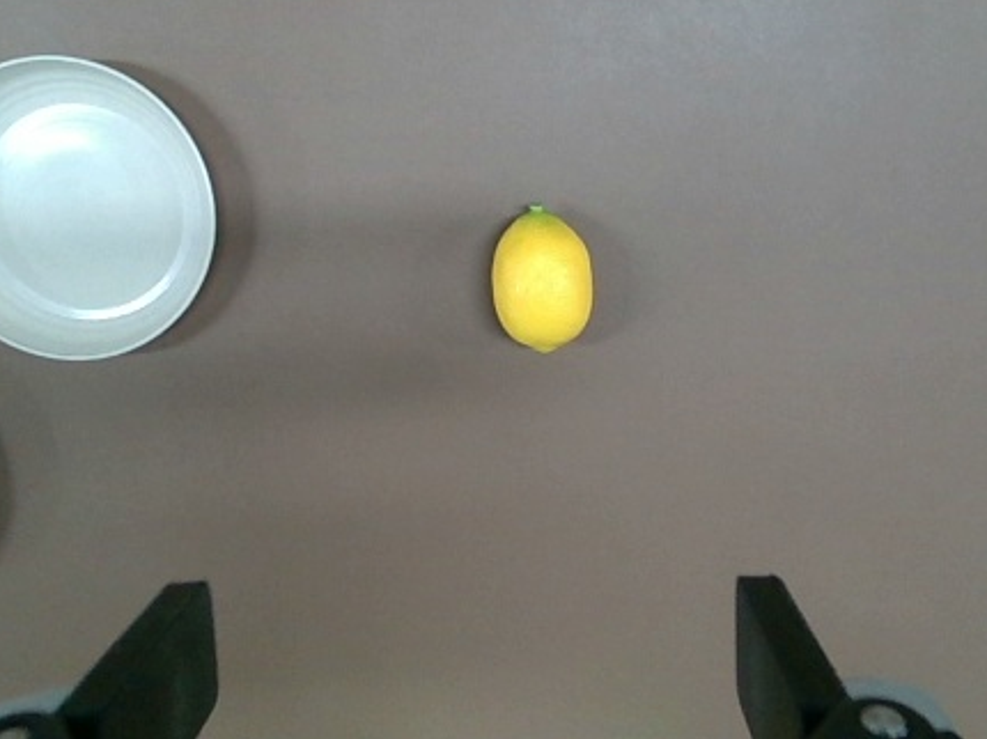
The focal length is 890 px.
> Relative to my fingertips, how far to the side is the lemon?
right: 0.7 in
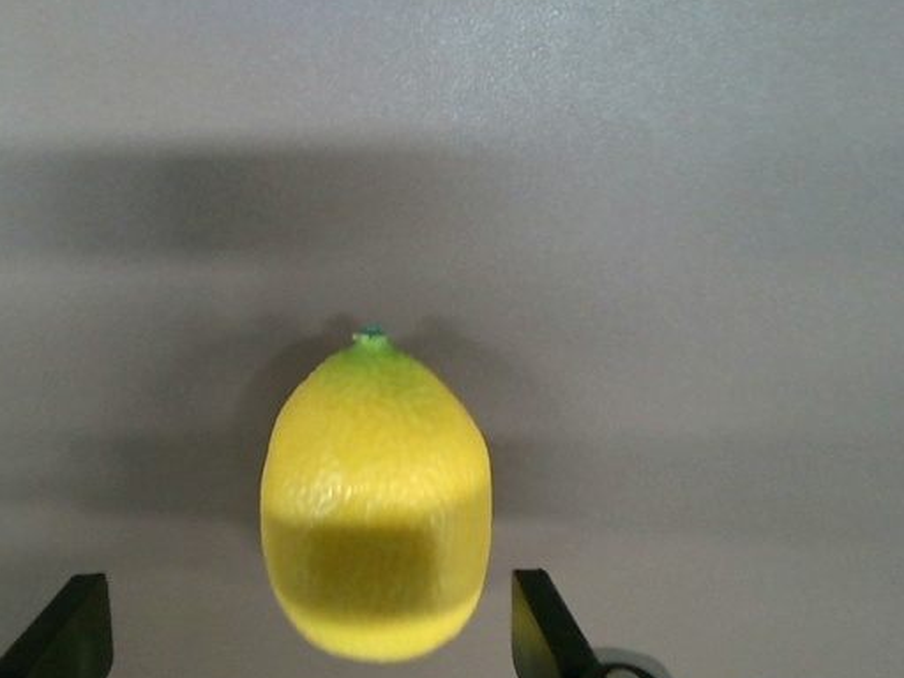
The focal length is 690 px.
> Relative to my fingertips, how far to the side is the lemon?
right: 0.6 in
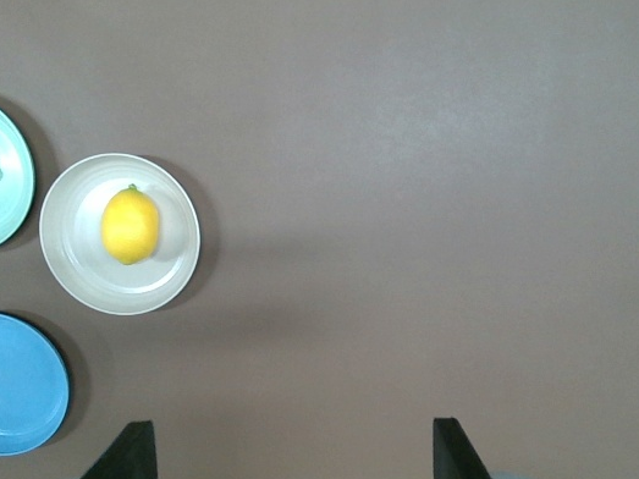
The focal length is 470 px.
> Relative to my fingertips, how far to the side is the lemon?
left: 8.1 in
